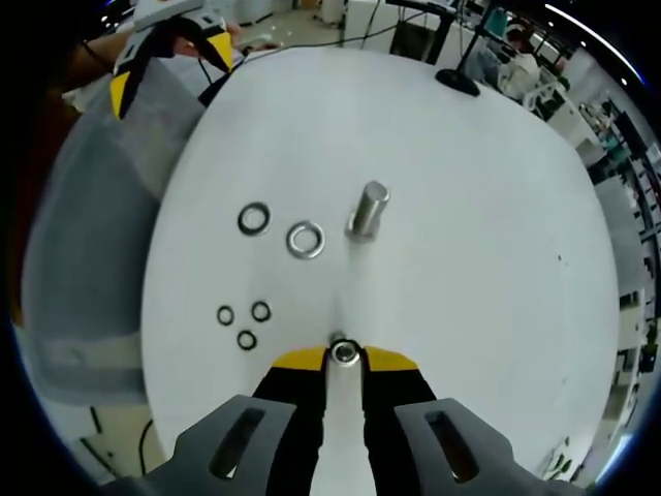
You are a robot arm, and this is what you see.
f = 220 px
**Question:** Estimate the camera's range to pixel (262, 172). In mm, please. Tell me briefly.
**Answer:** Measured from the camera, pixel (262, 172) is 217 millimeters away.

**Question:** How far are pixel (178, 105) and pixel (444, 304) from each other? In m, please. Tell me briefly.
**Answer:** The vector from pixel (178, 105) to pixel (444, 304) has a length of 0.431 meters.

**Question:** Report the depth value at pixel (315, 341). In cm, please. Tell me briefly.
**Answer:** From the viewpoint of this photo, pixel (315, 341) is 17.3 centimeters away.

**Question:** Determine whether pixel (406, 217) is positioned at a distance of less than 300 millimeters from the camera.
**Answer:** Yes.

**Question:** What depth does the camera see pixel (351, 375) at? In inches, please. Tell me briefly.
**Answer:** The depth of pixel (351, 375) is 6.5 inches.

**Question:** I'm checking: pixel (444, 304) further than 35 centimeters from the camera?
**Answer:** No.

